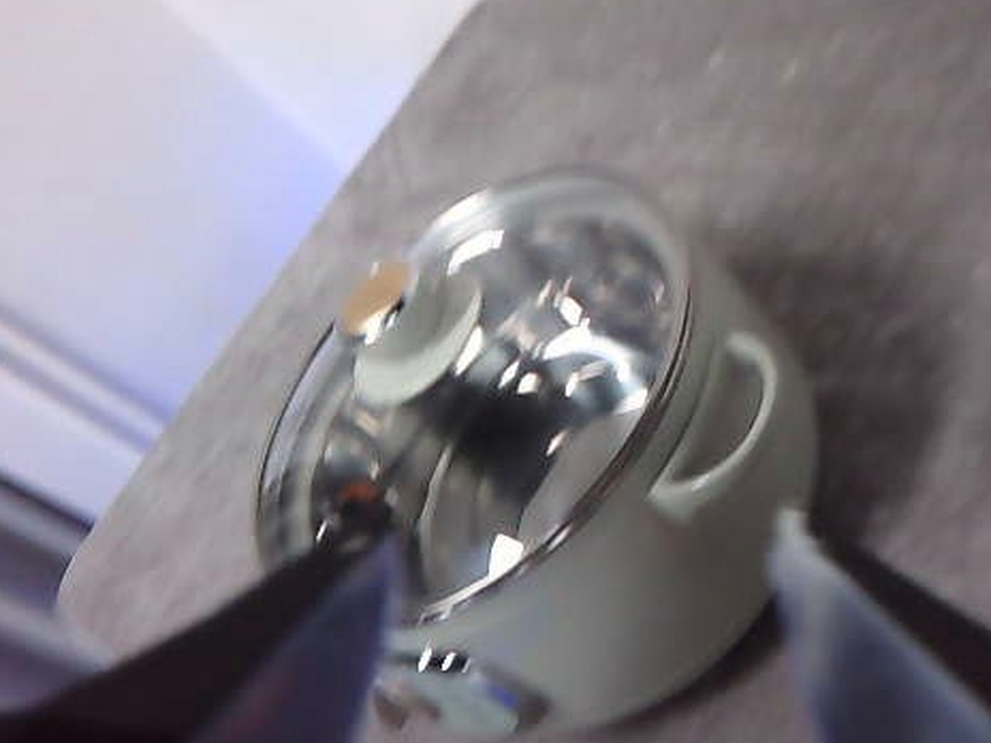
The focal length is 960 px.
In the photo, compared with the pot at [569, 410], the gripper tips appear lower.
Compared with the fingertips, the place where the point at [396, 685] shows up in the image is lower.
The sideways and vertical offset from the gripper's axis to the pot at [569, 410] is 0.4 in left and 5.9 in down.
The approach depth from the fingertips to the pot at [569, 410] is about 14.2 in.
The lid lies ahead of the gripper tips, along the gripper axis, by 13.9 in.
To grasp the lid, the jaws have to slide left.
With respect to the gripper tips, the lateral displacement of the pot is 0.4 in left.
